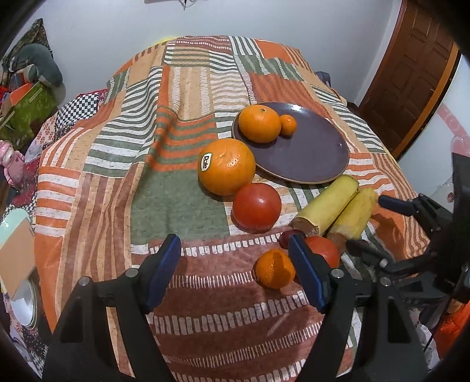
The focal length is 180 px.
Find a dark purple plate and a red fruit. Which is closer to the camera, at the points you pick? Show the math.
Dark purple plate: pixel (315, 155), depth ≈ 26.3 cm
Red fruit: pixel (257, 206), depth ≈ 16.6 cm
Depths: 16.6 < 26.3
Closer to the camera: red fruit
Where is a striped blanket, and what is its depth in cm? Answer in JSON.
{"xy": [139, 133], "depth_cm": 26.1}
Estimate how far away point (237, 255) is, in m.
0.171
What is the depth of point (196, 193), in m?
0.209
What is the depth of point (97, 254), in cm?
14.6
